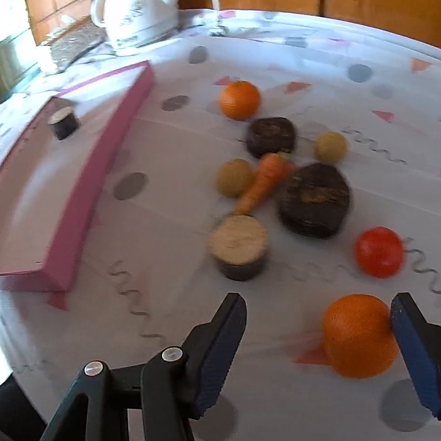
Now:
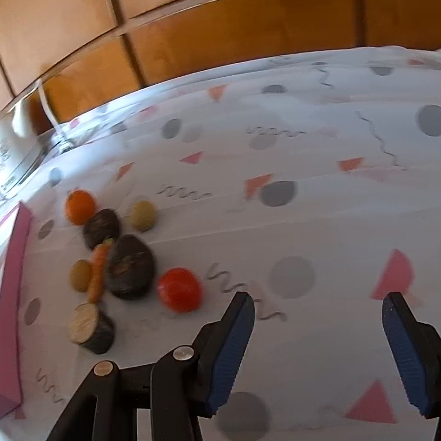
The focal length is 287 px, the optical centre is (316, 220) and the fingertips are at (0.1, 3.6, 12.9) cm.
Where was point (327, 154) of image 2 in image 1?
out of view
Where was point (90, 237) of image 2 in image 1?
[259, 140]
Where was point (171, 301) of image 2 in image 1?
[369, 261]
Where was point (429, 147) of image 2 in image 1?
out of view
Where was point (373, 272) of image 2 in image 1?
out of view
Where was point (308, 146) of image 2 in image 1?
out of view
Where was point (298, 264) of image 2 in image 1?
out of view
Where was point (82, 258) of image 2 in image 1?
[241, 158]
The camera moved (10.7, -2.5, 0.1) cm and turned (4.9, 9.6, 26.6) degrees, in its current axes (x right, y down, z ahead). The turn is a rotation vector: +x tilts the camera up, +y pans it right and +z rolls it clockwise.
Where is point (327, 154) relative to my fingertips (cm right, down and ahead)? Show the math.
In image 1: out of view, so can't triangulate
Depth by eye ≈ 26.2 cm
Right of the camera = (x − centre x) × depth / focal length = (327 − 316) × 26.2 / 287 = 1.0 cm
Down from the camera = (y − centre y) × depth / focal length = (154 − 220) × 26.2 / 287 = -6.0 cm
From the fingertips = (right, down, depth) − fingertips = (1.0, -6.0, 26.2) − (0.1, 3.6, 12.9) = (0.9, -9.6, 13.3) cm
Between the fingers? no
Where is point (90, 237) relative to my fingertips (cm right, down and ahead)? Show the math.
In image 1: (259, 140)
Lens distortion: too large to triangulate
Depth by eye ≈ 19.8 cm
Right of the camera ≈ -20.3 cm
Down from the camera ≈ 1.5 cm
From the fingertips = (right, down, depth) − fingertips = (-20.3, 1.5, 19.8) − (0.1, 3.6, 12.9) = (-20.4, -2.1, 6.9) cm
Between the fingers? no
